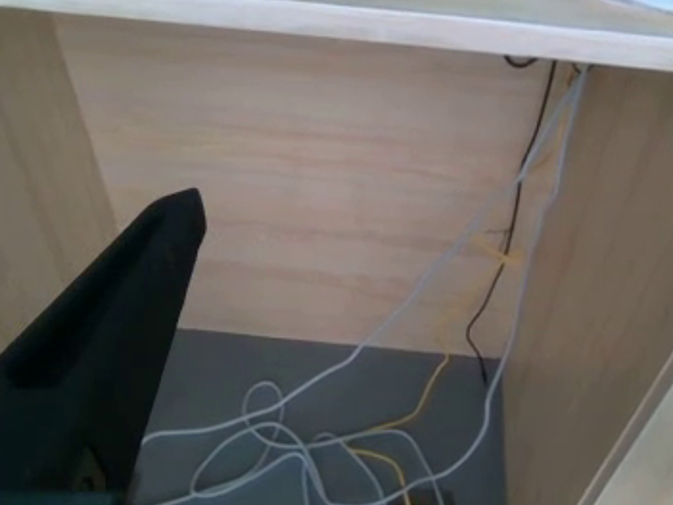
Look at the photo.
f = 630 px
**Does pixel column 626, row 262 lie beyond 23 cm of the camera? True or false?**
true

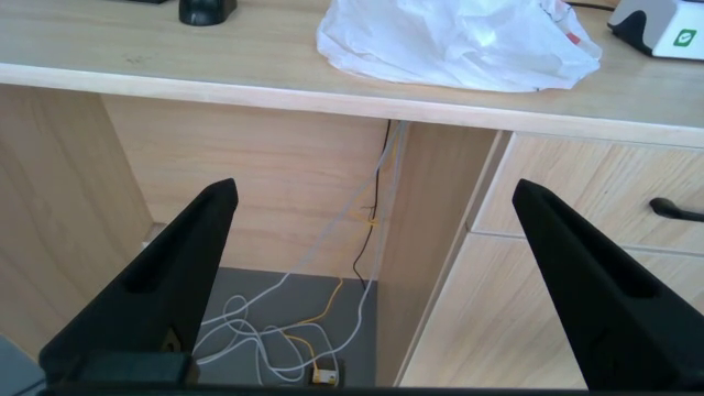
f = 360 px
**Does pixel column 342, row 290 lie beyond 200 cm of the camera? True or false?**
false

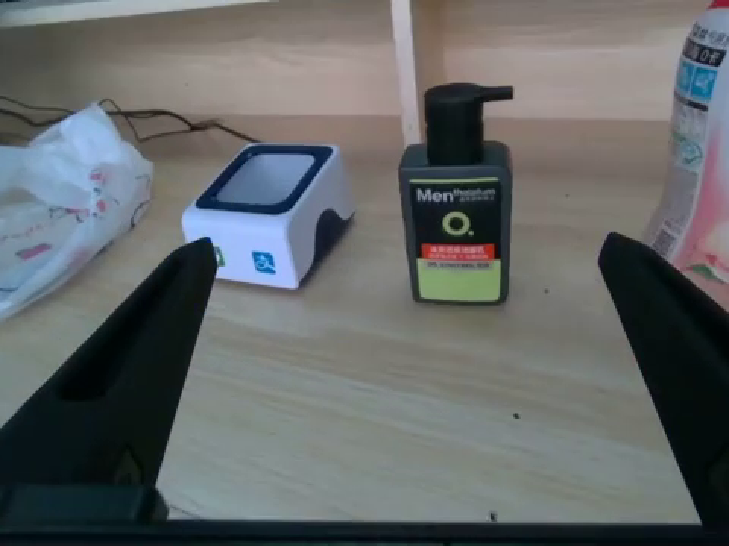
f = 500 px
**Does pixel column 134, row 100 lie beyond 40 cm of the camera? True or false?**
true

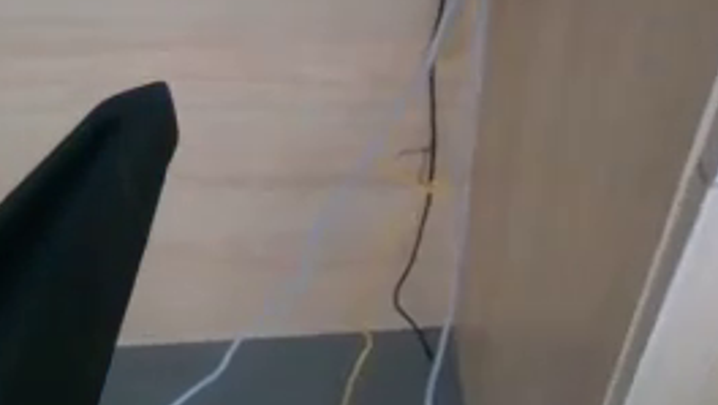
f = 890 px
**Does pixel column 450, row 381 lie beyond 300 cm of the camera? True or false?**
false

